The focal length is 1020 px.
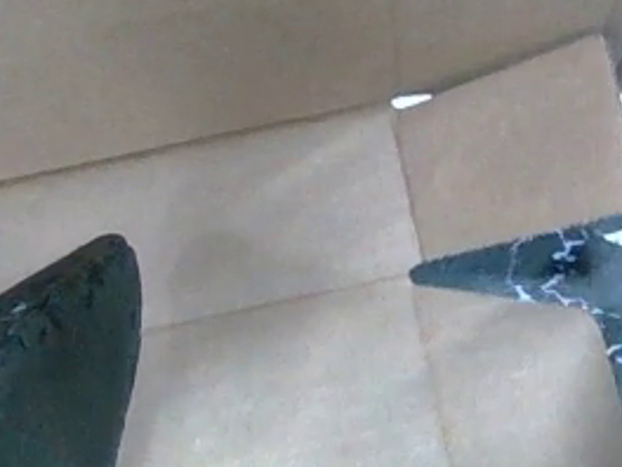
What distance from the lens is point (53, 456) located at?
11.8 cm

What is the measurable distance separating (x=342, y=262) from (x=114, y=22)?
2.25 inches

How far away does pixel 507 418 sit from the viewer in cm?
16.0

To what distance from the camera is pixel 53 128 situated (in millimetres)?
156

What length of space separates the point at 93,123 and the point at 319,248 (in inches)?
1.60

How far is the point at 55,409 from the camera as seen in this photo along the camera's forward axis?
0.12 m

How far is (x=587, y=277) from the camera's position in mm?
164

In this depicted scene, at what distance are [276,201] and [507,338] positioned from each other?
4.3 cm

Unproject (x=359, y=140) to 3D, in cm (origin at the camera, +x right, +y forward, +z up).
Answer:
(0.8, 16.9, 1.6)

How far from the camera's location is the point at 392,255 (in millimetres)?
166

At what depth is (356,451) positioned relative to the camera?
0.16 metres

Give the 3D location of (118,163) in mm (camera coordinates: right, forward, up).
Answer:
(-31, 172, 12)

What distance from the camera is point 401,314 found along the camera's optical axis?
0.17 m

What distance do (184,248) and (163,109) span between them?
0.96 inches

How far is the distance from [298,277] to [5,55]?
0.06 metres

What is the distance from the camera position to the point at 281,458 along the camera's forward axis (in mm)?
161

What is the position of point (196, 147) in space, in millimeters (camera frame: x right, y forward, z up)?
(-18, 171, 15)
